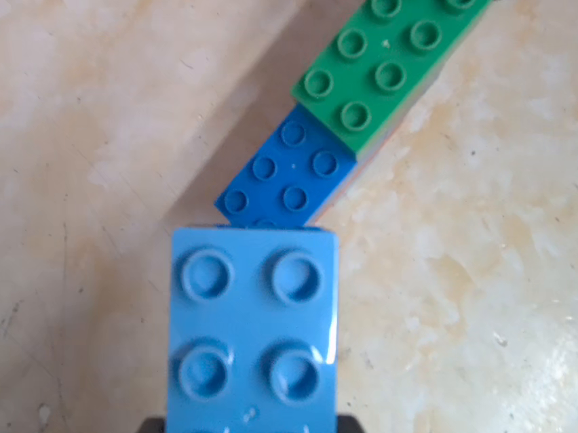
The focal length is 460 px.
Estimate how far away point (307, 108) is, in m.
0.16
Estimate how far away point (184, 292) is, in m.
0.08
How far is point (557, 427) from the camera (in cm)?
18.8
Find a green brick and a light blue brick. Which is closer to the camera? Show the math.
Green brick: pixel (376, 67), depth ≈ 15.0 cm
Light blue brick: pixel (254, 282), depth ≈ 7.9 cm
Compare the depths: 7.9 < 15.0
Answer: light blue brick
